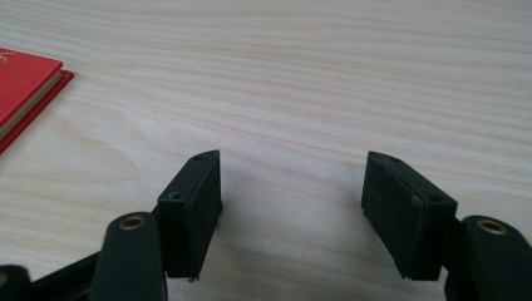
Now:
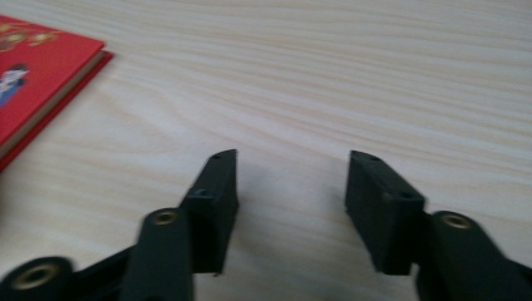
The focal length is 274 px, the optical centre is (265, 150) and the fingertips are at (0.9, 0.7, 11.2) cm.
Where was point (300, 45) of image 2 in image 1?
[274, 55]
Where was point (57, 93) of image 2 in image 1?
[7, 121]
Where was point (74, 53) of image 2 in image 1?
[28, 75]
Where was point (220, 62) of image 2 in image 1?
[188, 77]
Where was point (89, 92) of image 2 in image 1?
[46, 117]
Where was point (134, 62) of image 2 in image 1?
[96, 81]
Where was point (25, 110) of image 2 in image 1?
out of view
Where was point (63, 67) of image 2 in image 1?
[15, 90]
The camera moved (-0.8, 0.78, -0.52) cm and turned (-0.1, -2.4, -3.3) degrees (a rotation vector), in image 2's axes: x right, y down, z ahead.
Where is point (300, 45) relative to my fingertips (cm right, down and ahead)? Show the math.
In image 1: (274, 55)
Lens distortion: small
Corrected for the turn = (274, 55) rotated by (0.1, 2.4, 3.3) degrees = (291, 55)
Shift in y = 55 - 45 = 10 px
Pixels from centre = 55 - 150 = -95 px
Depth = (focal length * move down - pixels from centre * move ahead) / shift = (274 * 0.78 - (-95) * (-0.52)) / 10 = (213.72 - 49.4) / 10 = 164.32 / 10 = 16.4 cm
Right of the camera = (x - centre x) * depth / focal length = (300 - 265) * 16.4 / 274 = 2.1 cm
Down from the camera = (y - centre y) * depth / focal length = (45 - 150) * 16.4 / 274 = -6.3 cm
From the fingertips = (right, down, depth) - fingertips = (2.1, -6.3, 16.4) - (0.9, 0.7, 11.2) = (1.2, -7.0, 5.2) cm
Would closing now pinch that exact spot? no
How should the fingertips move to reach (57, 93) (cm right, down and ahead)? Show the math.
In image 1: (7, 121)
Lens distortion: small
Corrected for the turn = (7, 121) rotated by (0.1, 2.4, 3.3) degrees = (30, 108)
Shift in x = 30 - 57 = -27 px
Pixels from centre = 30 - 265 = -235 px
Depth = (focal length * move right - pixels from centre * move ahead) / shift = (274 * (-0.8) - (-235) * (-0.52)) / (-27) = (-219.2 - 122.2) / (-27) = -341.4 / (-27) = 12.6 cm
Right of the camera: about -9.7 cm
Down from the camera: about -2.7 cm
From the fingertips = (right, down, depth) - fingertips = (-9.7, -2.7, 12.6) - (0.9, 0.7, 11.2) = (-10.6, -3.4, 1.4) cm
Would closing now pinch that exact spot? no
